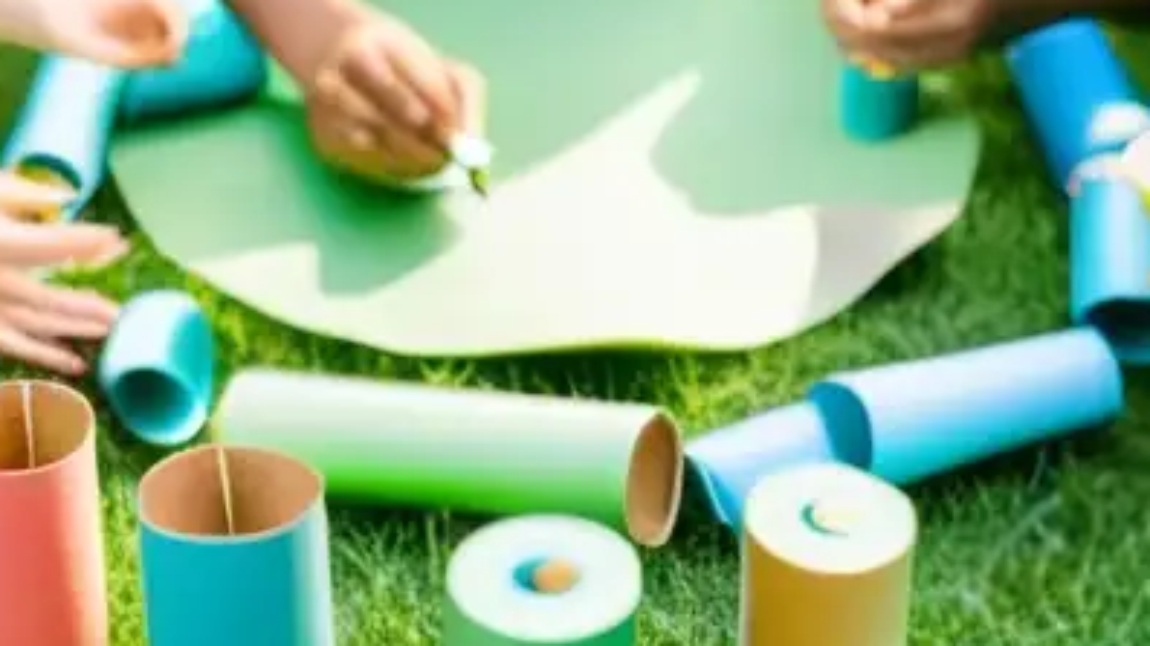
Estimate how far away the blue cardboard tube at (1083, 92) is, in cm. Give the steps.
Opposite edges: (1043, 26), (1104, 151)
True span ≈ 13.5 cm
Apparent span = √((1104 − 1043)² + (151 − 26)²) = 139 px
Focal length ≈ 2630 px
Depth = focal length × true span / apparent span = 2630 × 13.5 / 139 = 255.4 cm
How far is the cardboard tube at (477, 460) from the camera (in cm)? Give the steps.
Opposite edges: (213, 411), (683, 484)
True span ≈ 37.2 cm
Apparent span = √((683 − 213)² + (484 − 411)²) = 476 px
Depth = focal length × true span / apparent span = 2630 × 37.2 / 476 = 205.5 cm
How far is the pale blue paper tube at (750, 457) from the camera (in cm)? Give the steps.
Opposite edges: (695, 491), (832, 439)
True span ≈ 11.6 cm
Apparent span = √((832 − 695)² + (491 − 439)²) = 147 px
Depth = focal length × true span / apparent span = 2630 × 11.6 / 147 = 207.5 cm
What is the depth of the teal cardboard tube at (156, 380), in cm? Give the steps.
Opposite edges: (159, 289), (159, 450)
True span ≈ 13.5 cm
Apparent span = 450 − 289 = 161 px
Depth = focal length × true span / apparent span = 2630 × 13.5 / 161 = 220.5 cm
